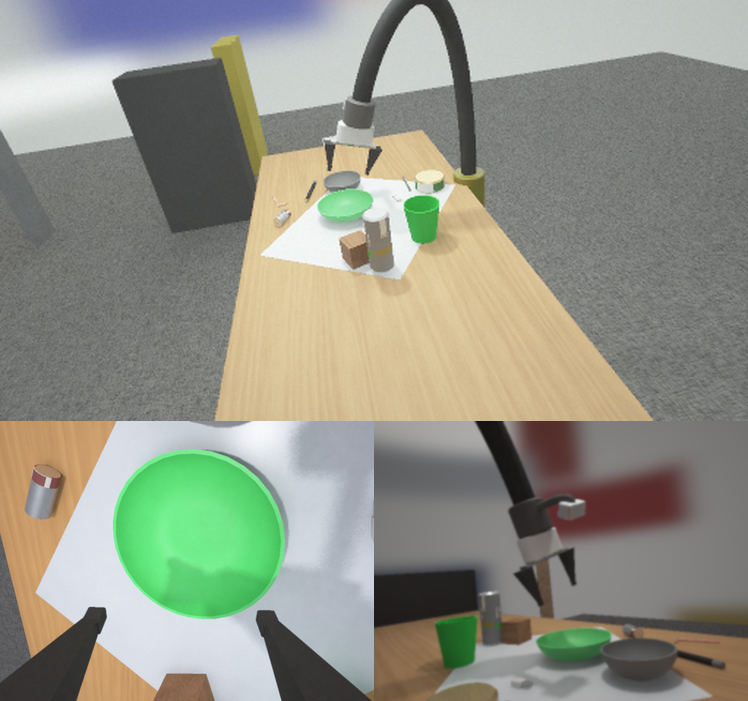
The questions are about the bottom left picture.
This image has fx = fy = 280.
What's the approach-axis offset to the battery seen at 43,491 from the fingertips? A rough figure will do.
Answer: roughly 15 cm
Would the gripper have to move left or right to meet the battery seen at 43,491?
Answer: left
